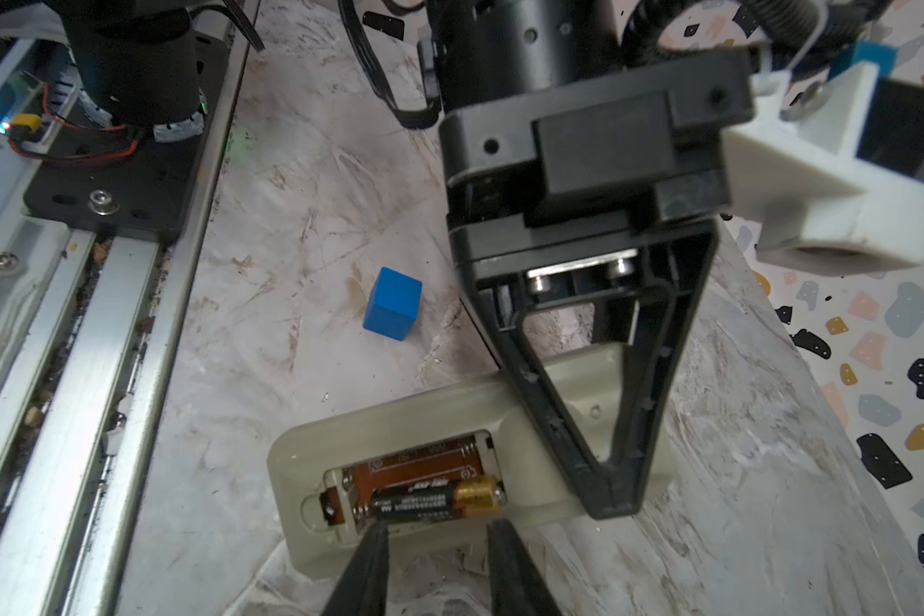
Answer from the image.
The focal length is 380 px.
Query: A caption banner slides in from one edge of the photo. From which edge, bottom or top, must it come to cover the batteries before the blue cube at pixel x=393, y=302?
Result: bottom
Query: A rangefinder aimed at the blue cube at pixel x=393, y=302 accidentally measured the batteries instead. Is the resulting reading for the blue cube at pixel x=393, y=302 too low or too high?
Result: too low
